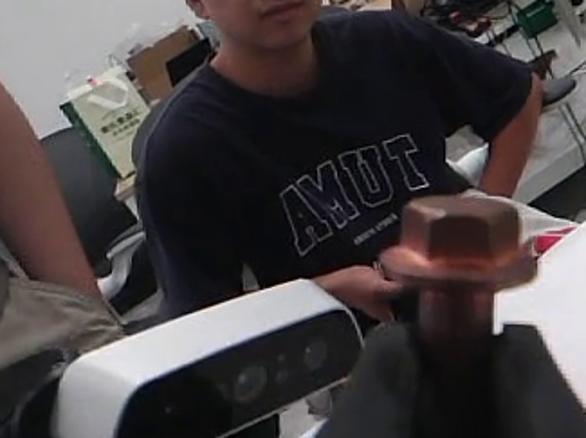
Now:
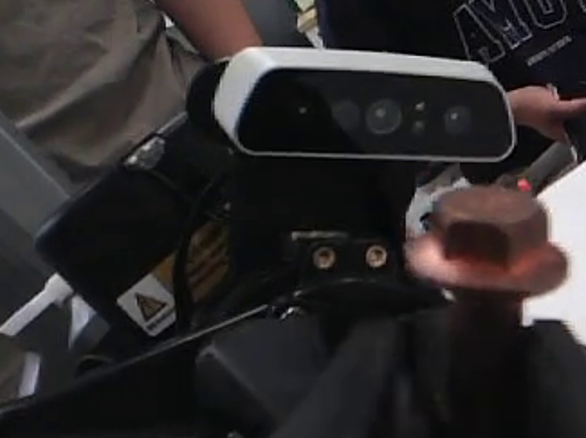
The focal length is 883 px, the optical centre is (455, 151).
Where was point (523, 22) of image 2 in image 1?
[351, 201]
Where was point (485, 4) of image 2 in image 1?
[313, 184]
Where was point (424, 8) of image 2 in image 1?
[251, 190]
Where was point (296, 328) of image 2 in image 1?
on the gripper
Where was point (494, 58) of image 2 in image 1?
[322, 238]
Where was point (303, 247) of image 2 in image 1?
moved
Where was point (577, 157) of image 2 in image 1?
hidden
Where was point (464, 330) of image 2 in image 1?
on the gripper
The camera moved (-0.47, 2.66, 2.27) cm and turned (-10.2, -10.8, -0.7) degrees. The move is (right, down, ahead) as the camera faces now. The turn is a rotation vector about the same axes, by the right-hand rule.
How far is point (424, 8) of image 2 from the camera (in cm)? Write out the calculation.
Match in image 1: (251, 190)
Lens distortion: small
Without the rotation = (251, 190) rotated by (10.2, 10.8, 0.7) degrees = (421, 31)
Shift in y = 31 - 8 = 23 px
Pixels from centre = 31 - 151 = -120 px
Depth = (focal length * move down - pixels from centre * move ahead) / shift = (883 * 2.66 - (-120) * 2.27) / 23 = (2348.78 - (-272.4)) / 23 = 2621.18 / 23 = 114.0 cm
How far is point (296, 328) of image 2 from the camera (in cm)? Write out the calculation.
Match in image 1: it moves with the camera, so can't triangulate
Depth by eye ~ 15.6 cm
